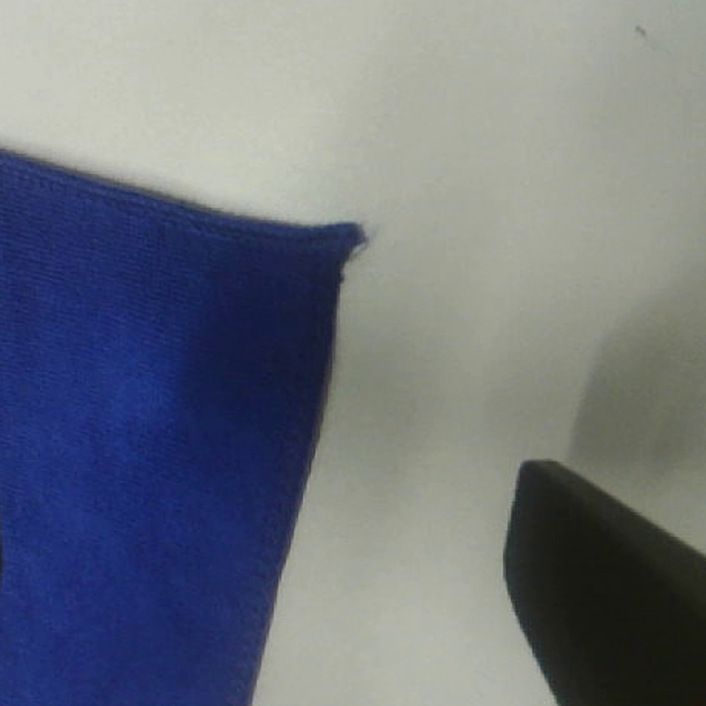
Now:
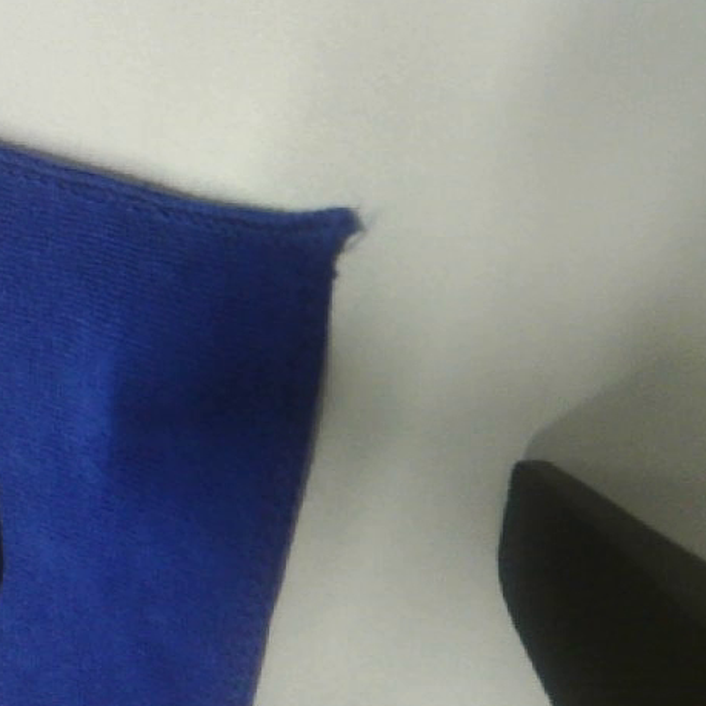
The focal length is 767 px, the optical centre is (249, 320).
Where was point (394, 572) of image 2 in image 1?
[387, 535]
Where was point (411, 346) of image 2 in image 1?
[403, 340]
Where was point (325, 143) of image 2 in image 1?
[333, 171]
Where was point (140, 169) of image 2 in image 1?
[177, 190]
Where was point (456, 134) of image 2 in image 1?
[441, 165]
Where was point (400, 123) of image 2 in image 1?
[396, 155]
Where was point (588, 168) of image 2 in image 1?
[547, 193]
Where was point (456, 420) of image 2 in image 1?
[440, 402]
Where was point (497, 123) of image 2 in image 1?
[474, 156]
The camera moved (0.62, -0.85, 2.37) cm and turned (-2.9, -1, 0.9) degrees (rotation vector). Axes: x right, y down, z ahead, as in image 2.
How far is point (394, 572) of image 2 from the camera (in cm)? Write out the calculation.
Same point in image 1: (387, 535)
Lens distortion: small
Without the rotation = (387, 535) rotated by (2.9, 1, -0.9) degrees = (402, 492)
Disparity in y = 492 - 572 = -80 px
Pixels from centre = 492 - 320 = 172 px
Depth = (focal length * move down - pixels from centre * move ahead) / disparity = (767 * (-0.85) - 172 * 2.37) / (-80) = (-651.95 - 407.64) / (-80) = -1059.59 / (-80) = 13.2 cm
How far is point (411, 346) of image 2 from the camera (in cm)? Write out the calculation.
Same point in image 1: (403, 340)
Lens distortion: small
Without the rotation = (403, 340) rotated by (2.9, 1, -0.9) degrees = (417, 299)
Disparity in y = 299 - 346 = -47 px
Pixels from centre = 299 - 320 = -21 px
Depth = (focal length * move down - pixels from centre * move ahead) / disparity = (767 * (-0.85) - (-21) * 2.37) / (-47) = (-651.95 - (-49.77)) / (-47) = -602.18 / (-47) = 12.8 cm
